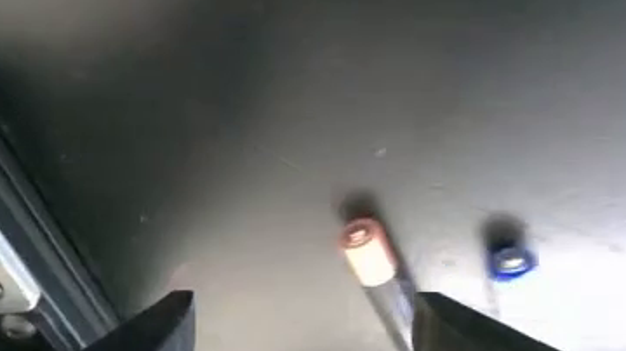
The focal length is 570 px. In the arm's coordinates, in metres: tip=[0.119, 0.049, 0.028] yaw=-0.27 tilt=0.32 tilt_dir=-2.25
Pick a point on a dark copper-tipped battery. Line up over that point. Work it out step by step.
Dark copper-tipped battery: at (364, 242)
Where the gripper would land: (312, 213)
Gap right in the picture ≈ 0.012 m
Gap up in the picture ≈ -0.004 m
Picture right, in the arm's axes = (cos(yaw), sin(yaw)) = (cos(-0.27), sin(-0.27)) = (0.964, -0.267)
Picture up, in the arm's axes = (-sin(yaw), cos(yaw)) = (0.267, 0.964)
Move = gap right × picture right + gap up × picture up = 0.012 × (0.964, -0.267) + (-0.004) × (0.267, 0.964) = (0.011, -0.007) m
Target = tip + move = (0.119, 0.049) + (0.011, -0.007) = (0.130, 0.042) m
Length of the move = √(0.011² + (-0.007)²) = 0.013 m
Lined up already (within 0.02 m)? 0.013 < 0.02, so yes
